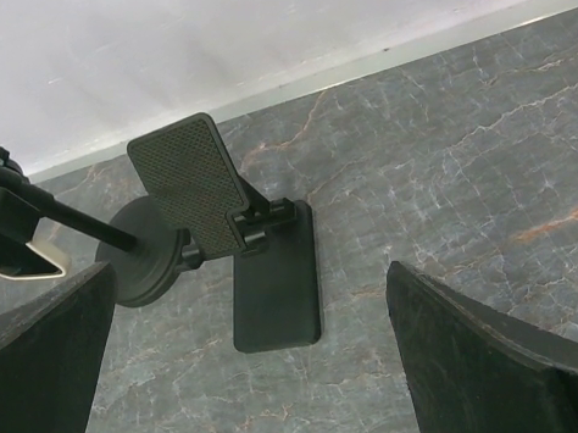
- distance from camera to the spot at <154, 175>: 31 centimetres.
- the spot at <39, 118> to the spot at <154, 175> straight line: 33 centimetres.
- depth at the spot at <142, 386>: 40 centimetres.
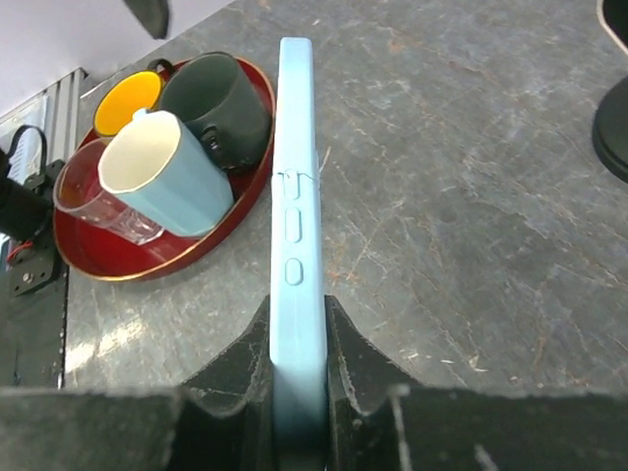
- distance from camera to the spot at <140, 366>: 42 centimetres.
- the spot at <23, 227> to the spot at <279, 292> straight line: 56 centimetres.
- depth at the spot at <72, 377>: 44 centimetres.
